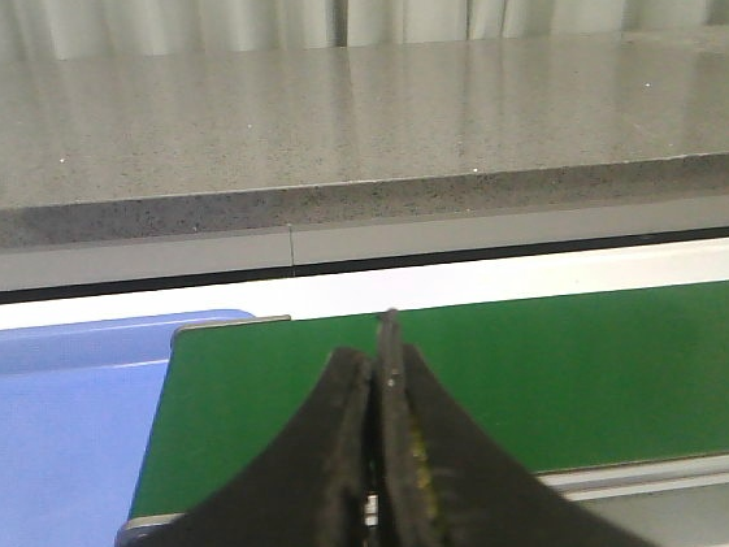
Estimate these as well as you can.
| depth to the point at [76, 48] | 105.8cm. |
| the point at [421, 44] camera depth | 108.7cm. |
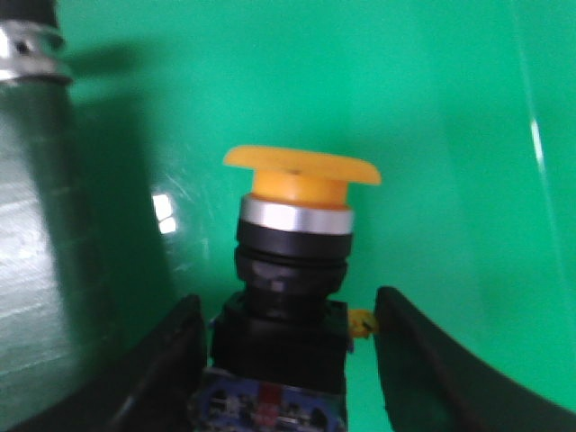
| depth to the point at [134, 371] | 7.9cm. |
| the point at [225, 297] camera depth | 19.2cm. |
